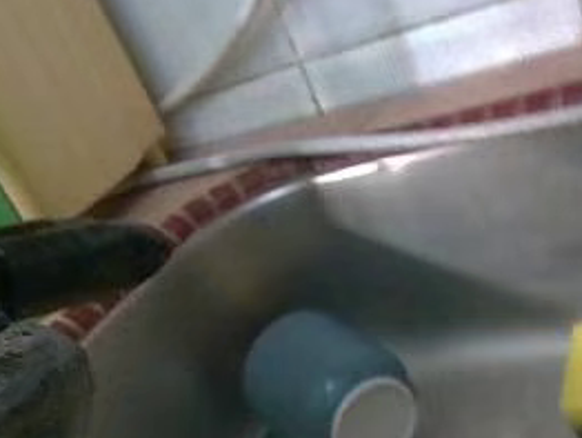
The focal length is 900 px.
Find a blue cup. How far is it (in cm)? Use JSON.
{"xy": [323, 385], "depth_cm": 50.1}
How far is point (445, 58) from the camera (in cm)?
56.4
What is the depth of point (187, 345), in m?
0.54
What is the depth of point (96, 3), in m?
0.62
